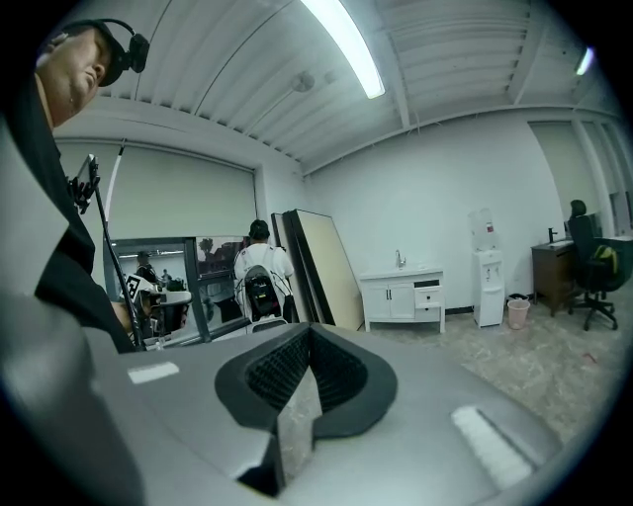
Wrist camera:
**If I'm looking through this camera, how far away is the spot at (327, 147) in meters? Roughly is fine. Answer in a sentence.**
In camera coordinates, the spot at (327, 147) has a depth of 2.3m.

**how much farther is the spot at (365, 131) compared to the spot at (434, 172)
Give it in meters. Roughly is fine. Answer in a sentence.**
From the camera, the spot at (365, 131) is more distant than the spot at (434, 172) by 0.3m.

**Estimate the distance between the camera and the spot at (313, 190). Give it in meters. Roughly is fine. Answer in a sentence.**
The spot at (313, 190) has a depth from the camera of 2.9m.

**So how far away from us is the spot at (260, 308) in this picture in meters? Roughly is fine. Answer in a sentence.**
The estimated depth of the spot at (260, 308) from the camera is 1.1m.

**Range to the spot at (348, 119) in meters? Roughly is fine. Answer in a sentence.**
Relative to the camera, the spot at (348, 119) sits at a depth of 1.7m.

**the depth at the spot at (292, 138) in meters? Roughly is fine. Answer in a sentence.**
From where the picture was taken, the spot at (292, 138) is about 2.0m away.

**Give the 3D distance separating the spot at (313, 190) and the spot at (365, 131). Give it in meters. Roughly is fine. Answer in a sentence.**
The segment joining the spot at (313, 190) and the spot at (365, 131) has a length of 1.4m.

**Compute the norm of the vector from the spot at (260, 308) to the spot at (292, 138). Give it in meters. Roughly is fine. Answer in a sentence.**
The Euclidean distance from the spot at (260, 308) to the spot at (292, 138) measures 2.4m.

